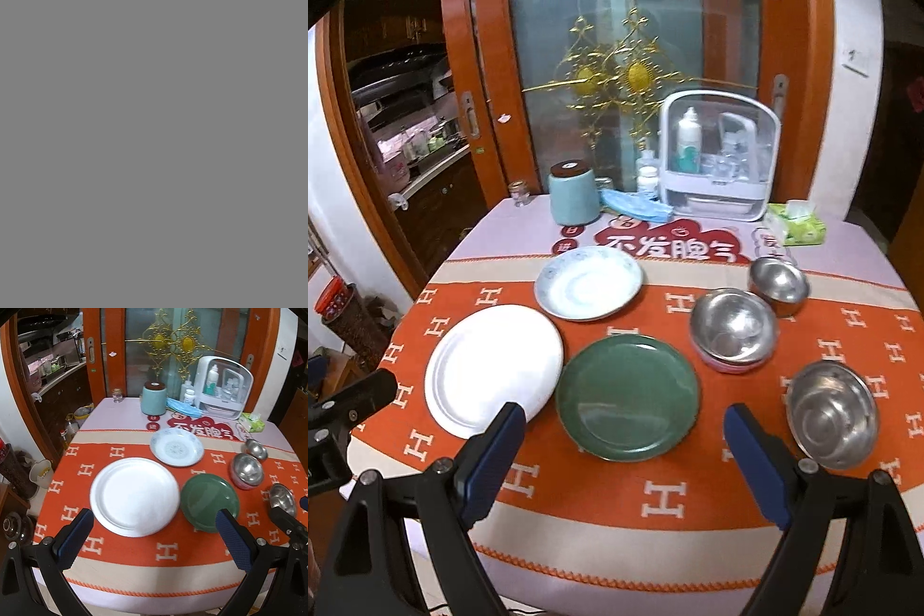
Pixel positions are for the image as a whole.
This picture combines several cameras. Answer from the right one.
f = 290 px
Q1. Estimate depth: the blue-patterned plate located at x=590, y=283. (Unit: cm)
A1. 50.1cm

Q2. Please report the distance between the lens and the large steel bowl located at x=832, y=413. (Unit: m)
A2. 0.298m

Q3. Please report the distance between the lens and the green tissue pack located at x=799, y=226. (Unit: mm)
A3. 528mm

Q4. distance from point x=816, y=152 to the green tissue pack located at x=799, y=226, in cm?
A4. 26.9cm

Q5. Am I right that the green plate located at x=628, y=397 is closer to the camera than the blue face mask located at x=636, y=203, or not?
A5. Yes

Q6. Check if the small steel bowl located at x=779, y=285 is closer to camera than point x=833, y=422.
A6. No

